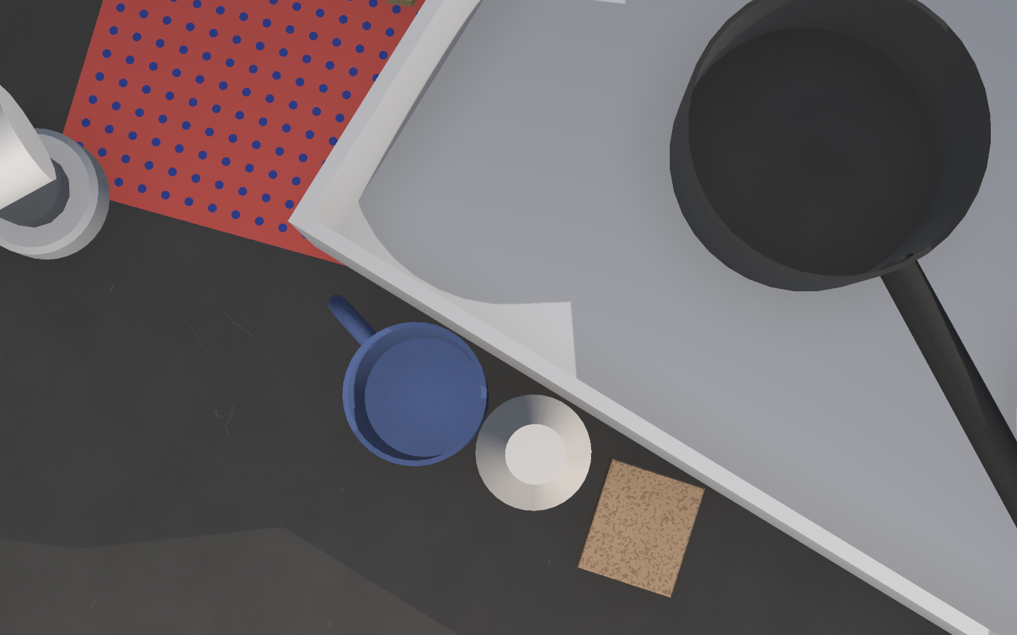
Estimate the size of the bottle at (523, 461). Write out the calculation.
Real span ≈ 6.0 cm
Edge pixels: (492, 493), (574, 411)
Span in pixels = √((574 − 492)² + (493 − 411)²) = 116 px
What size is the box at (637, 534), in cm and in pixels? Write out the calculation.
Real span ≈ 6.7 cm
Edge pixels: (623, 581), (657, 473)
Span in pixels = √((657 − 623)² + (581 − 473)²) = 113 px
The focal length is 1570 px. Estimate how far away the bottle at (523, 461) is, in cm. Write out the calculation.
Distance from the camera = focal length × real span ÷ span in pixels = 1570 × 6.0 ÷ 116 = 81.2 cm
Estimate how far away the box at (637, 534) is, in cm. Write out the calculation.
Distance from the camera = focal length × real span ÷ span in pixels = 1570 × 6.7 ÷ 113 = 93.1 cm
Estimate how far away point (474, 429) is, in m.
0.849
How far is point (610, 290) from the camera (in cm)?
95.6
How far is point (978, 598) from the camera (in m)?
0.943
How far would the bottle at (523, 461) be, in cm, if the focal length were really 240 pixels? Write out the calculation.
Distance from the camera = focal length × real span ÷ span in pixels = 240 × 6.0 ÷ 116 = 12.4 cm
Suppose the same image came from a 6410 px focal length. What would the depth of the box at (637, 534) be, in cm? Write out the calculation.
Distance from the camera = focal length × real span ÷ span in pixels = 6410 × 6.7 ÷ 113 = 380.1 cm
